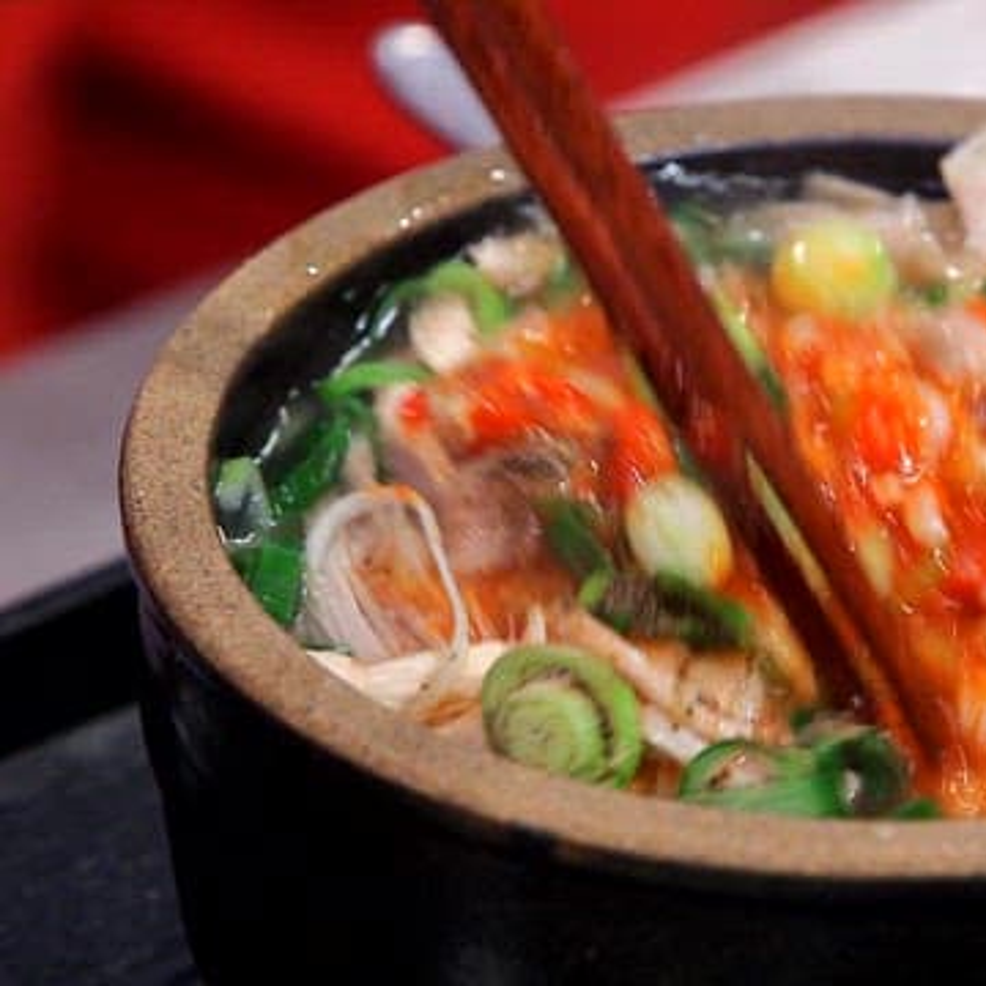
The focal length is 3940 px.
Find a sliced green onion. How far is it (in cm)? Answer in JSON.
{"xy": [562, 713], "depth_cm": 42.4}
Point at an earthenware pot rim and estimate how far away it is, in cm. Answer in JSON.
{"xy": [899, 853], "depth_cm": 39.2}
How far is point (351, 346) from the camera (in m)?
0.497
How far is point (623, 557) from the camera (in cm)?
45.9
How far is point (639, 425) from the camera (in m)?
0.470
